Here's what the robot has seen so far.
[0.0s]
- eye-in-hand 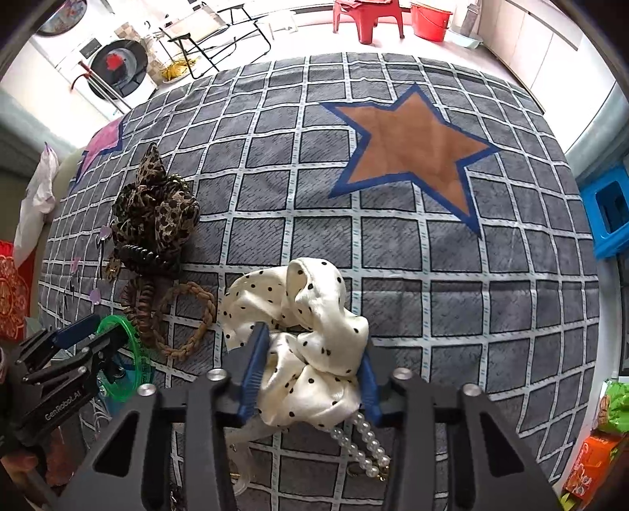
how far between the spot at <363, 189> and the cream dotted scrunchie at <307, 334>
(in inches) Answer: 4.1 inches
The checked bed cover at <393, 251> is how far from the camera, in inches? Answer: 5.5 inches
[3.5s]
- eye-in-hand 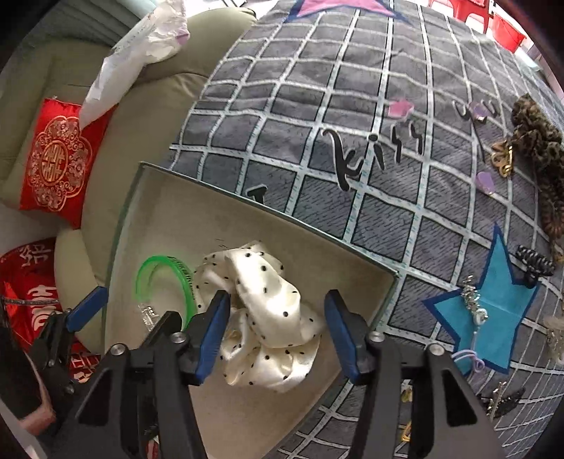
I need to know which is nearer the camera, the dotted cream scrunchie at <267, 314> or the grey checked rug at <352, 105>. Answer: The dotted cream scrunchie
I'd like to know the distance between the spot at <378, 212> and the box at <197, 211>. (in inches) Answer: 5.1 inches
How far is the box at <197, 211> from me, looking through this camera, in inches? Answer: 6.3 inches
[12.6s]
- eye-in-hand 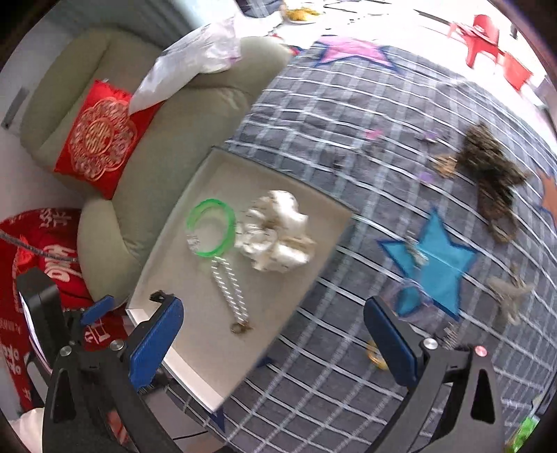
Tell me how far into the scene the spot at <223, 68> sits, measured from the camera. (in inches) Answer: 16.5 inches
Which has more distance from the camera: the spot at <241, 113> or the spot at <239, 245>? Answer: The spot at <241, 113>
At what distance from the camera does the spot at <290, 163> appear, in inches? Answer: 10.2 inches
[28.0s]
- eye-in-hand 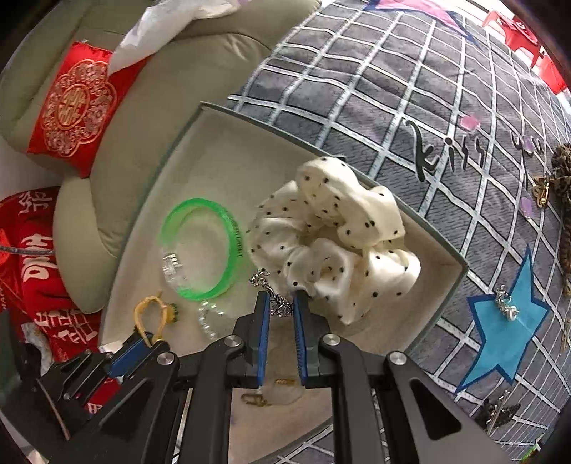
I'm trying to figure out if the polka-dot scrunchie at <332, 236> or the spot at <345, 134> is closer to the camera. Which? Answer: The polka-dot scrunchie at <332, 236>
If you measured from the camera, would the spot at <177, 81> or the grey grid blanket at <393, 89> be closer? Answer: The grey grid blanket at <393, 89>
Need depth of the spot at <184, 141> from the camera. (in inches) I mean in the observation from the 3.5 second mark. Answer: 7.1 inches
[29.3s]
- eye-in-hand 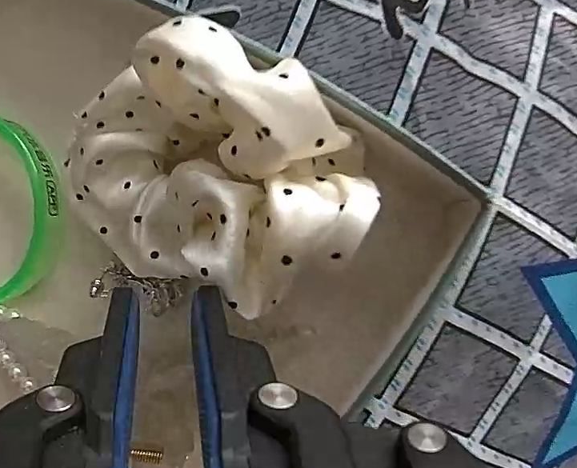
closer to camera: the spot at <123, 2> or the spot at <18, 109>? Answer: The spot at <123, 2>
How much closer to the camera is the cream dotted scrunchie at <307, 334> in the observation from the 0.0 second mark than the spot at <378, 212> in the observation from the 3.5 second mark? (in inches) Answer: 1.3 inches
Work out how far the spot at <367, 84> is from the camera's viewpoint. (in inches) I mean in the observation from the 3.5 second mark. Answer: 5.2 inches
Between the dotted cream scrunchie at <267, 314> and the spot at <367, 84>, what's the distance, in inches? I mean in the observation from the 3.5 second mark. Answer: 7.2 inches
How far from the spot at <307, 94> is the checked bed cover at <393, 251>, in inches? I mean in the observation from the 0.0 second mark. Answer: 6.8 inches
